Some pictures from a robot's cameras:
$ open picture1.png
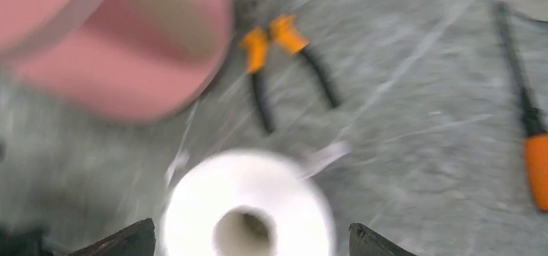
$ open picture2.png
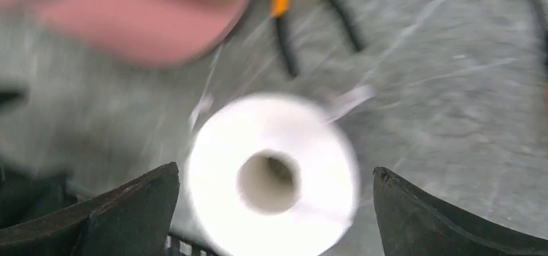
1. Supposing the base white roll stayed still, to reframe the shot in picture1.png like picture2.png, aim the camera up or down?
down
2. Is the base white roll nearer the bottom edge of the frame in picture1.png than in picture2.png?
yes
